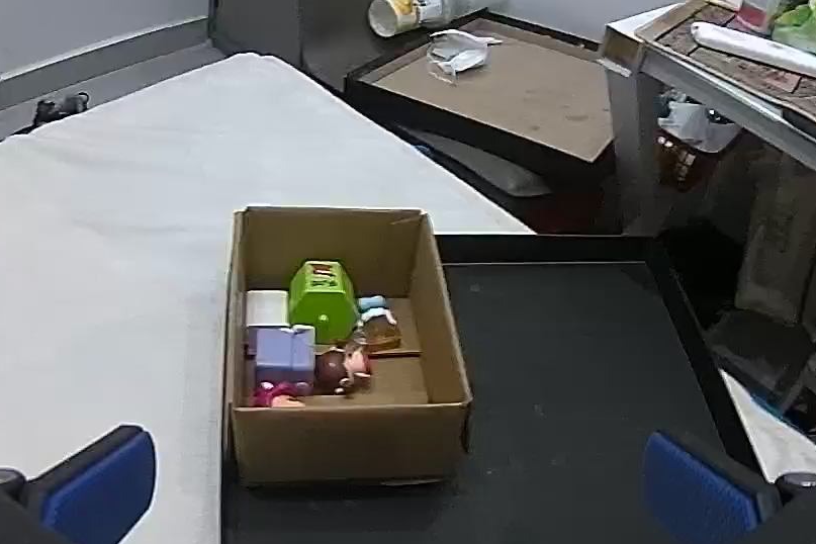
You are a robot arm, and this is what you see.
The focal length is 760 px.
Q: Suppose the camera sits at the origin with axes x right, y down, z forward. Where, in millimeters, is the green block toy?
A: (-57, 28, 557)
